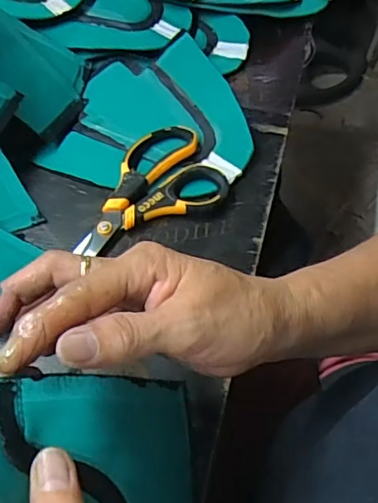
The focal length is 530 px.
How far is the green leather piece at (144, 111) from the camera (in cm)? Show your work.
Edges: (37, 156), (252, 155)
True size ≈ 19.9 cm
Apparent size = √((252 − 37)² + (156 − 155)²) = 215 px
Depth = focal length × true size ÷ apparent size = 530 × 19.9 ÷ 215 = 49.1 cm
